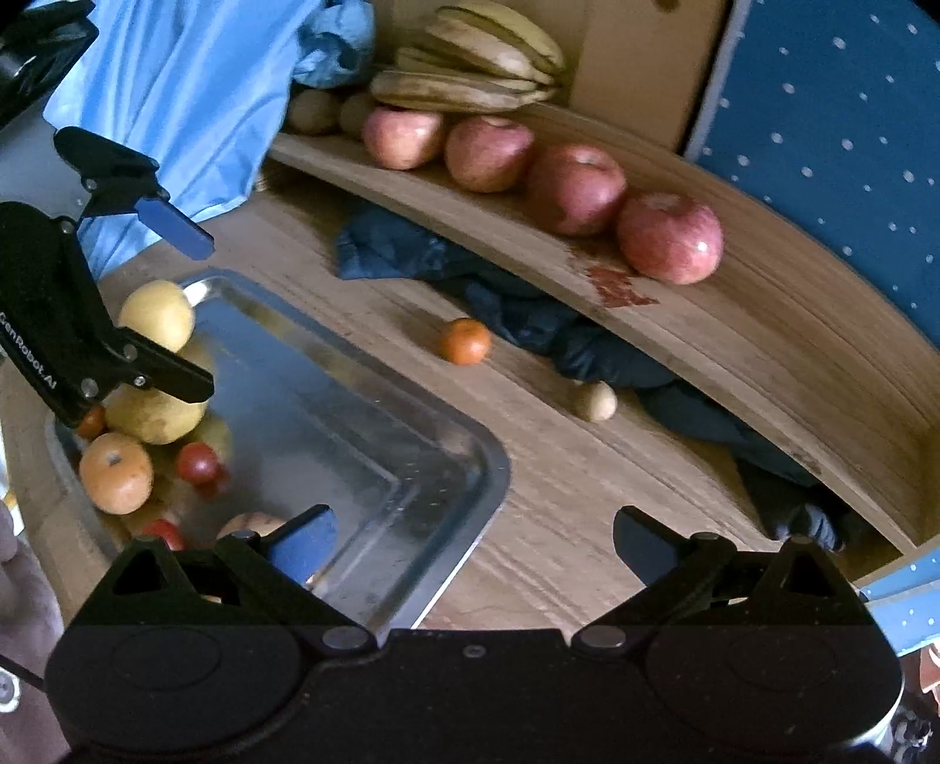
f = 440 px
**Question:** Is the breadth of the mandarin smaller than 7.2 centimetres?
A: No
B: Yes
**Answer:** B

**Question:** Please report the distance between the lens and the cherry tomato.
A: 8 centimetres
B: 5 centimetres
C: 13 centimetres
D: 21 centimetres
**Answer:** D

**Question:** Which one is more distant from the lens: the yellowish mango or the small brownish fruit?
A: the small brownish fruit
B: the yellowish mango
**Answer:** A

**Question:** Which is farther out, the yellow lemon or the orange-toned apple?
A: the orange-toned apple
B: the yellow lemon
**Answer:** B

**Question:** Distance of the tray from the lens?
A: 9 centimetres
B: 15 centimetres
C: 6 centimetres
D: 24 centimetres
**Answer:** D

